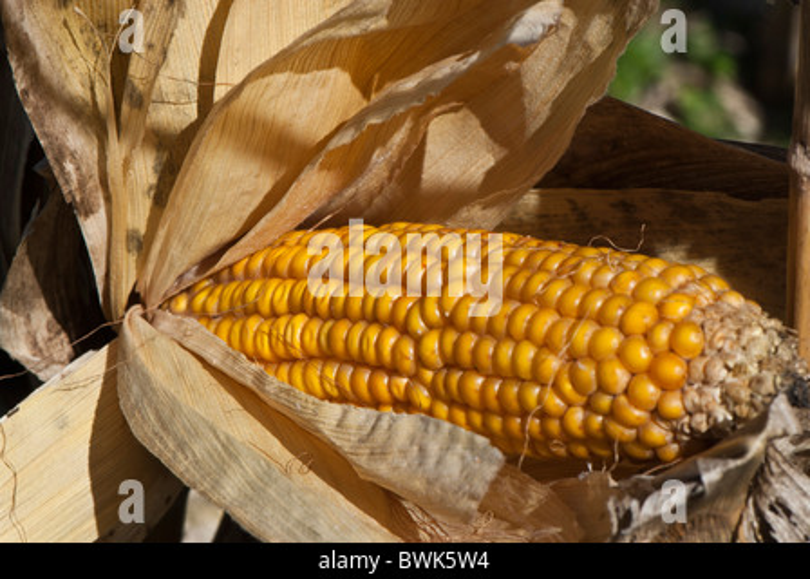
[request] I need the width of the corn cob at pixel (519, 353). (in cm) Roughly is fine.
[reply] Approximately 5 centimeters
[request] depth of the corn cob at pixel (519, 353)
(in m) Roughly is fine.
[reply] Approximately 0.39 meters
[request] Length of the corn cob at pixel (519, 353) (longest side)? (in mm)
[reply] Approximately 165 millimeters
